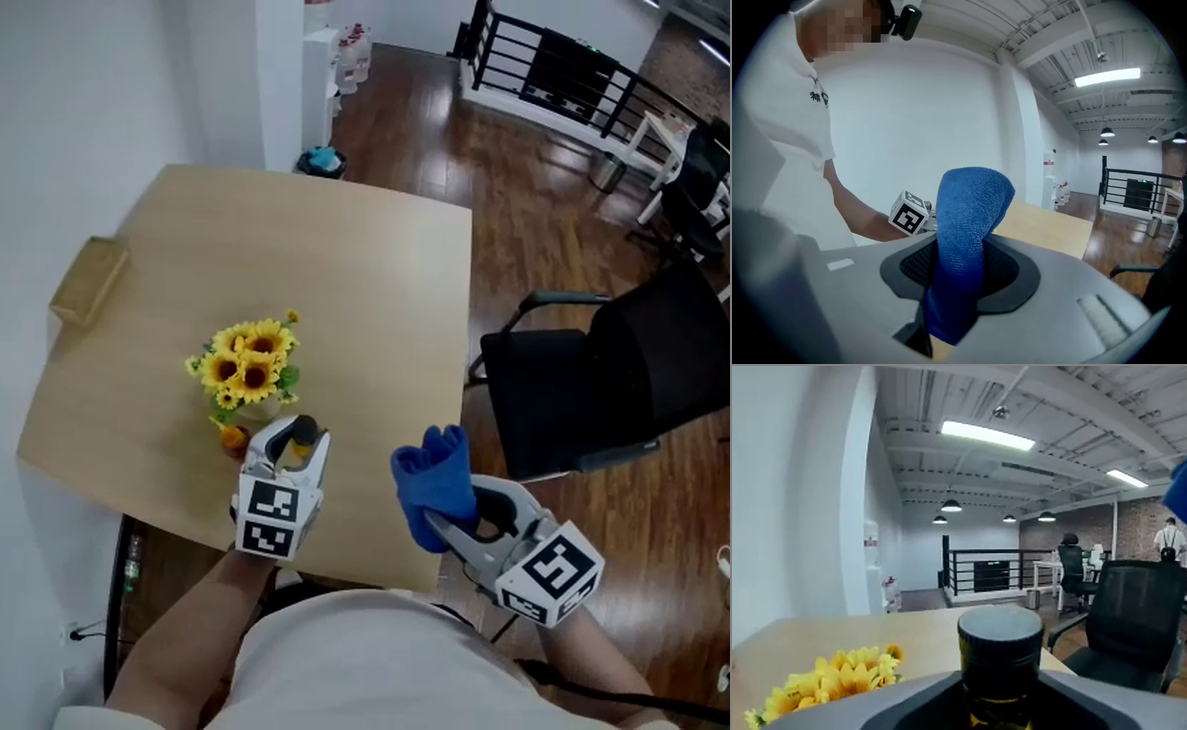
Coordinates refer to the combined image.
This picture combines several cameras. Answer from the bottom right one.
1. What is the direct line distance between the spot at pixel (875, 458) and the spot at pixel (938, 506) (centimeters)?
273.9 centimeters.
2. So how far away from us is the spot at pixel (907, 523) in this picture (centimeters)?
552.0 centimeters.
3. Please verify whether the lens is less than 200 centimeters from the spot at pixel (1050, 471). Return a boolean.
False
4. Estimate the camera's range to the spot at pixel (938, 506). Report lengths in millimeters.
5556 millimeters.
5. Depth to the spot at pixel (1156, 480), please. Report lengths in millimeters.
2808 millimeters.
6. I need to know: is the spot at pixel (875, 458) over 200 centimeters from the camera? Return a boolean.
True
